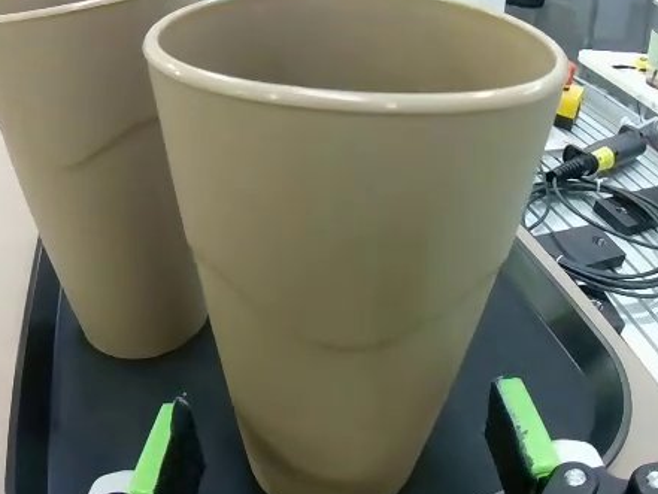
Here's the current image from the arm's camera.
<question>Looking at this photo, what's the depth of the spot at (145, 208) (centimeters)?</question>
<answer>18.5 cm</answer>
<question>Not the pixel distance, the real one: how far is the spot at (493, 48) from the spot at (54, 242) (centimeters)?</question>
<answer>16.7 cm</answer>
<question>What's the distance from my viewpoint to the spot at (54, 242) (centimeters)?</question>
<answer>18.8 cm</answer>
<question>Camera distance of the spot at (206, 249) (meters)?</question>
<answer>0.106 m</answer>
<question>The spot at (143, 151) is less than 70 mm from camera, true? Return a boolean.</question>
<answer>false</answer>
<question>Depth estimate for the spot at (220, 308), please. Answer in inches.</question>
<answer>4.6 in</answer>
